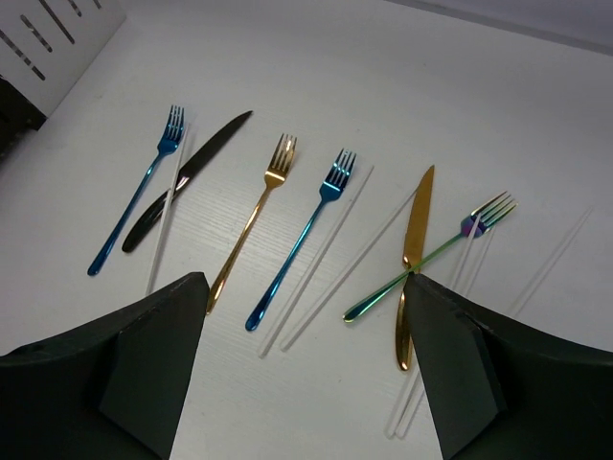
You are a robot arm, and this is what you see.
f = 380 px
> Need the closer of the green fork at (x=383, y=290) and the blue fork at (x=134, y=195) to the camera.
The green fork.
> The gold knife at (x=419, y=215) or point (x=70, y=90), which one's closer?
The gold knife at (x=419, y=215).
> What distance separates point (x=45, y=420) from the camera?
61 millimetres.
